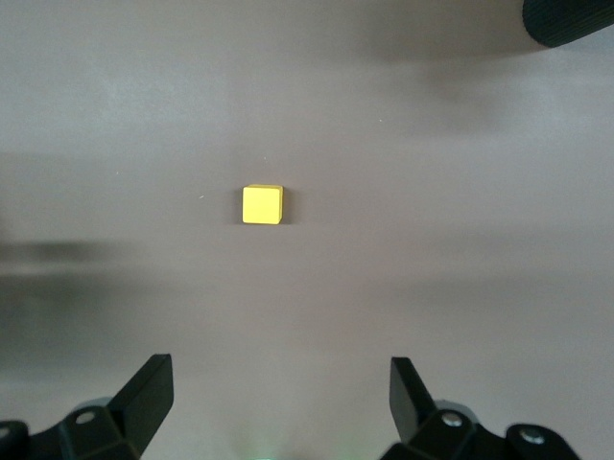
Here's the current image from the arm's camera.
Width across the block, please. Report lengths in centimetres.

5.7 cm

